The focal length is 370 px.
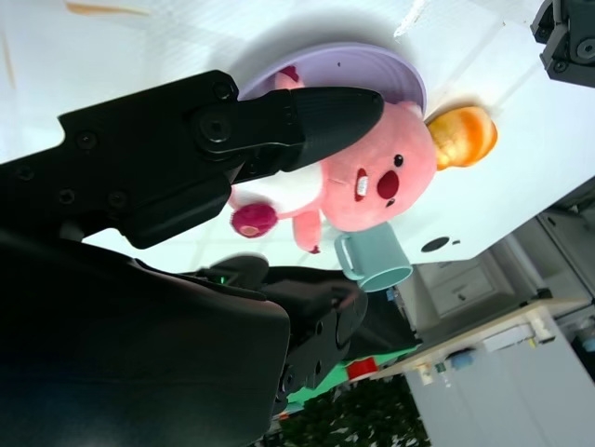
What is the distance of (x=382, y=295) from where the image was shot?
112.2 centimetres

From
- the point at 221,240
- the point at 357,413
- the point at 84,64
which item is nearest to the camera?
the point at 84,64

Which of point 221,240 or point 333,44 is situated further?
point 221,240

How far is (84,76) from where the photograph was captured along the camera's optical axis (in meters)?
0.264

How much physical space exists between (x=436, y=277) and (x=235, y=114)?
6.515 feet

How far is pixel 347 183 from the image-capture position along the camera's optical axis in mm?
280

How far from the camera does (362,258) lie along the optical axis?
0.488 meters

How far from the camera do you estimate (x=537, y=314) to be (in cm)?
162.6

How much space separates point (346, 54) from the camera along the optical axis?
0.277 m

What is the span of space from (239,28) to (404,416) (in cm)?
469.2

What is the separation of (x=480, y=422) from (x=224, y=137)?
8.023 ft

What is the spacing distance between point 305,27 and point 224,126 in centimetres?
22.0

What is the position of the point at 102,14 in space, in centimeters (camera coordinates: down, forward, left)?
(-13.4, 23.0, 12.5)

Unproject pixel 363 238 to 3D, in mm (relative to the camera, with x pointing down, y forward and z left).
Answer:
(17, 500, -87)

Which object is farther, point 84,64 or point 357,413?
point 357,413

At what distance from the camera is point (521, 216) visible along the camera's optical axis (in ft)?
2.232

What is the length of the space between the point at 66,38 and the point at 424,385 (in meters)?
2.526

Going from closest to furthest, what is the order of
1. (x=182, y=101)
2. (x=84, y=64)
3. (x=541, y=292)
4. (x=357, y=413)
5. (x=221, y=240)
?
(x=182, y=101) → (x=84, y=64) → (x=221, y=240) → (x=541, y=292) → (x=357, y=413)

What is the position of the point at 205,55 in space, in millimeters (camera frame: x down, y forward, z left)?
(-126, 268, 69)

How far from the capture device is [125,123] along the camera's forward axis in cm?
7.3

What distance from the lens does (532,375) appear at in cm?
181.0

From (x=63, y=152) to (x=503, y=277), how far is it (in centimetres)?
187.0

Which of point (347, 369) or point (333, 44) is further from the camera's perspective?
point (347, 369)
